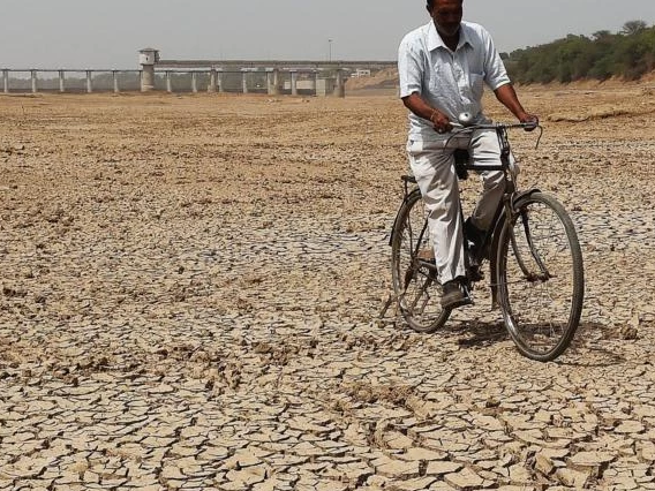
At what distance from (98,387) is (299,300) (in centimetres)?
226

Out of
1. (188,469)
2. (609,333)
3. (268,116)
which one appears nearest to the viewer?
(188,469)

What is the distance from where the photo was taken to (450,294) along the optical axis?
6161mm

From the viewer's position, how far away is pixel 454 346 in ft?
20.4

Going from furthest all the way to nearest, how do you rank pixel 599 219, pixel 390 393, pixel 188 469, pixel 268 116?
pixel 268 116 > pixel 599 219 > pixel 390 393 > pixel 188 469

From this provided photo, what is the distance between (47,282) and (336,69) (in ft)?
217

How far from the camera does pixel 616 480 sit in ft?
13.8

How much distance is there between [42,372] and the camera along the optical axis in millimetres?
5730

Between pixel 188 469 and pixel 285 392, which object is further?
pixel 285 392

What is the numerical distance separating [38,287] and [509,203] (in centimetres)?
342

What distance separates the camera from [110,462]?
4396 millimetres

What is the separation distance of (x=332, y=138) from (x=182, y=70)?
44.4 meters

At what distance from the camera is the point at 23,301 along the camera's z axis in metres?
7.59

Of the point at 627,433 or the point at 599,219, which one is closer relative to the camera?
the point at 627,433

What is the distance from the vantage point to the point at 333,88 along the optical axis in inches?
2704

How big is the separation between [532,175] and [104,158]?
19.5 feet

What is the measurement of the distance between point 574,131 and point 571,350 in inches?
702

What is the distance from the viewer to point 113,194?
528 inches

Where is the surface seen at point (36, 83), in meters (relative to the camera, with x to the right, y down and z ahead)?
(-14.27, -7.94, 63.86)

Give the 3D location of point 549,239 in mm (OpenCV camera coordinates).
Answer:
(984, -29, 5862)

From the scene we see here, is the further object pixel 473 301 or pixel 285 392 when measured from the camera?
pixel 473 301

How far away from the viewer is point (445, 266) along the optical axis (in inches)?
243

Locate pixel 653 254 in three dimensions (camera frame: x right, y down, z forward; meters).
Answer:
(2.27, 0.06, 9.23)
